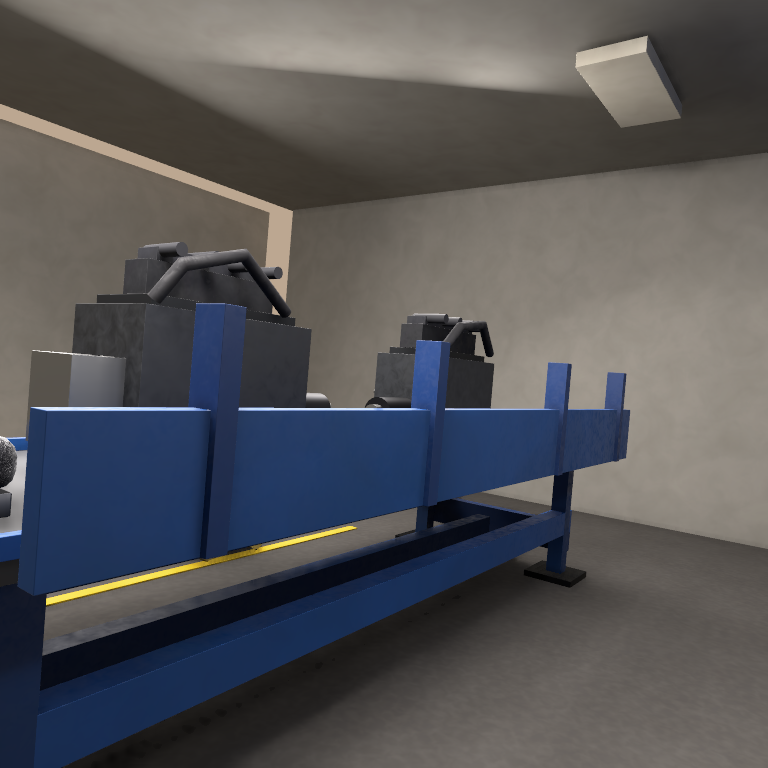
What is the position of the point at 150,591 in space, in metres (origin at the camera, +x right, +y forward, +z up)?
(-1.262, 3.363, -1.122)

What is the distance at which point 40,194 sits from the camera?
687.2 centimetres

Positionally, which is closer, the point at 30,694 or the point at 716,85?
the point at 30,694

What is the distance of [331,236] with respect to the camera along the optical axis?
866.3 cm

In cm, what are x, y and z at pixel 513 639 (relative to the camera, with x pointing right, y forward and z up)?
(65.0, 312.3, -128.3)

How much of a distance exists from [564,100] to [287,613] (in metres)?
4.505

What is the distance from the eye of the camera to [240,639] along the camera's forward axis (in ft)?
6.156

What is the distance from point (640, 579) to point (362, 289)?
5207mm

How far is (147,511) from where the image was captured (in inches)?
48.49

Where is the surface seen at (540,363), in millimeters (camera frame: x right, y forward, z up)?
(1715, 6818, 225)

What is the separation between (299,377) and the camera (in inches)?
101.73

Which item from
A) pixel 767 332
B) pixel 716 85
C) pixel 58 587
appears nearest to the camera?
pixel 58 587

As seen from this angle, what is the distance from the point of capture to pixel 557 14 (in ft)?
12.475

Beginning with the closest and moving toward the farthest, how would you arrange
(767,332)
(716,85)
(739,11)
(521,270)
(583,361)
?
(739,11), (716,85), (767,332), (583,361), (521,270)

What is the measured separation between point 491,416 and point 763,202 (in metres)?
4.735

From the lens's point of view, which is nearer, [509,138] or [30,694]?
[30,694]

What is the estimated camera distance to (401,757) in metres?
2.086

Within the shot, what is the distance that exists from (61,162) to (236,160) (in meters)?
1.967

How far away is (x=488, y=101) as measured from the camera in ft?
16.604

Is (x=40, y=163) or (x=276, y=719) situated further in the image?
(x=40, y=163)

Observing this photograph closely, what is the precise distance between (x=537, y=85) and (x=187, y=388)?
390.7cm

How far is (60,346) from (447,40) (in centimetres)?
545.2

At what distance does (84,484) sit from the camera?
3.684 ft
